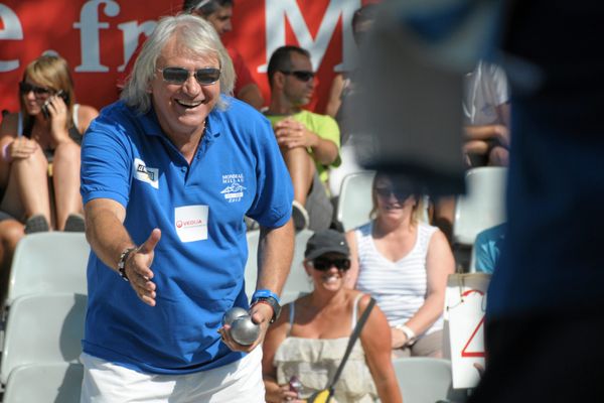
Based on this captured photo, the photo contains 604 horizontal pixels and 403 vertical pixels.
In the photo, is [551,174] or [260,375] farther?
[260,375]

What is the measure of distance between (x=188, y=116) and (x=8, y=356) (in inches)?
153

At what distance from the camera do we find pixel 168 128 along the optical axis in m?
7.59

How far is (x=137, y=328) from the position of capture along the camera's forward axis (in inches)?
293

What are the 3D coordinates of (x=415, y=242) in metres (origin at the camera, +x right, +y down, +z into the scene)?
(0.66, 0.24, 12.93)

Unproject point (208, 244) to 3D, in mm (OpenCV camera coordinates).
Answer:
(-310, 143, 7445)

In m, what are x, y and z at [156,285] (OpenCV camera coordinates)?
(-0.48, 0.28, 7.32)

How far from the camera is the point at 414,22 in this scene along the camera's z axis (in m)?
2.43

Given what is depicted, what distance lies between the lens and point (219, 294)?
752cm

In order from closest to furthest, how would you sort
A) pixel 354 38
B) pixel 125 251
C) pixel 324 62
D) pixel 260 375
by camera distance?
pixel 354 38 < pixel 125 251 < pixel 260 375 < pixel 324 62

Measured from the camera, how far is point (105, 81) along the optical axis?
15953mm

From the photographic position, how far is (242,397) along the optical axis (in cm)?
777

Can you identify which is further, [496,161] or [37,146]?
[37,146]

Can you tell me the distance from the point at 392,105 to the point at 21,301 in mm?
8715

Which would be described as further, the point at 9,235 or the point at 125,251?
the point at 9,235

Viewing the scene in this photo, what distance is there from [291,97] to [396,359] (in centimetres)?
421

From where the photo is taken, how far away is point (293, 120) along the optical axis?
14164 mm

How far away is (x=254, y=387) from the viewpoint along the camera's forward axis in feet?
25.8

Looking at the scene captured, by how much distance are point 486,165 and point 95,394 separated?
4.28 m

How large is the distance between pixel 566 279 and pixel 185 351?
497cm

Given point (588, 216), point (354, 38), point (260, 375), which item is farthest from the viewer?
point (260, 375)

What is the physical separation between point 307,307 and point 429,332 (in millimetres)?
1275

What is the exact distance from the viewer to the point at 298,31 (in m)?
16.3
